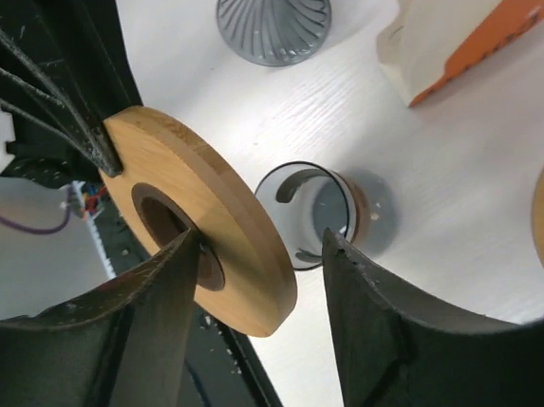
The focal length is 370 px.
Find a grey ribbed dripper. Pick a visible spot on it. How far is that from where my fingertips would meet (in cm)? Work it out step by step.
Where the fingertips would meet: pixel (261, 238), depth: about 14.9 cm
Grey ribbed dripper: pixel (273, 9), depth: about 40.1 cm
Forward = object depth - fingertip depth = 40.1 - 14.9 = 25.2 cm
Right of the fingertips: about 0.7 cm
Down from the fingertips: about -21.3 cm
Straight-line distance = sqrt(forward^2 + right^2 + down^2) = sqrt(25.2^2 + 0.7^2 + (-21.3)^2) = 33.0 cm
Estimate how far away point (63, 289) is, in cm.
55.8
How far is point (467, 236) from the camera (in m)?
0.31
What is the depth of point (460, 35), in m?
0.23
